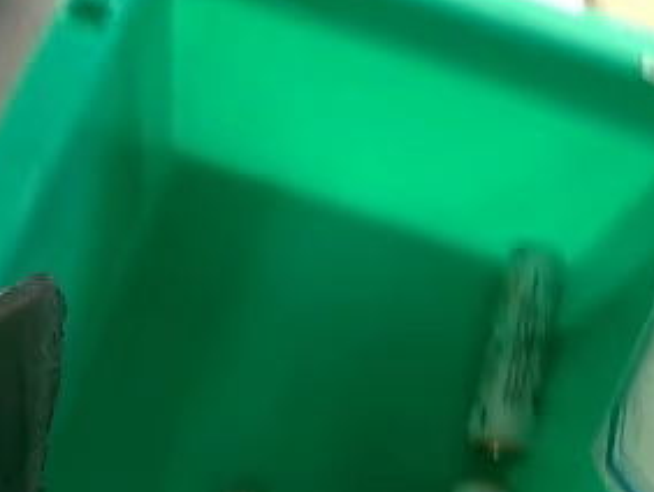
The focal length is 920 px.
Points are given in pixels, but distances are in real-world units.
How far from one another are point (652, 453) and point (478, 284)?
0.248 feet

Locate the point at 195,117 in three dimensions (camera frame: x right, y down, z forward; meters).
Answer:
(-0.029, -0.029, 0.204)

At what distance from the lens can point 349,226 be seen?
217 millimetres

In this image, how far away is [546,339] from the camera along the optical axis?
20.7cm

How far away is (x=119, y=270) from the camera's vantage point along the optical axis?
197 mm

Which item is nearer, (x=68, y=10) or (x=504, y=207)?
(x=68, y=10)

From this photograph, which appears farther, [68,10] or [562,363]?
[562,363]

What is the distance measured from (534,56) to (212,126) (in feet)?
0.248

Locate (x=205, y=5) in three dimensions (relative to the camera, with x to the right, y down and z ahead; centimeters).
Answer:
(-2.3, -4.6, 17.3)

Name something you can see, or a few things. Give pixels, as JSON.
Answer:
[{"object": "green bin", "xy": [246, 119]}]

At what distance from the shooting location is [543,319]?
0.682 feet

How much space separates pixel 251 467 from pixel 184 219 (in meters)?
0.058

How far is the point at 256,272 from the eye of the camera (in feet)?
0.683

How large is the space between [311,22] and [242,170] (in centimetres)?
5.5

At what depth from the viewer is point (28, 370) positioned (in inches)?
3.44

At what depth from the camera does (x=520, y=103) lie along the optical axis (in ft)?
0.573

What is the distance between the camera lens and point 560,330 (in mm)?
207
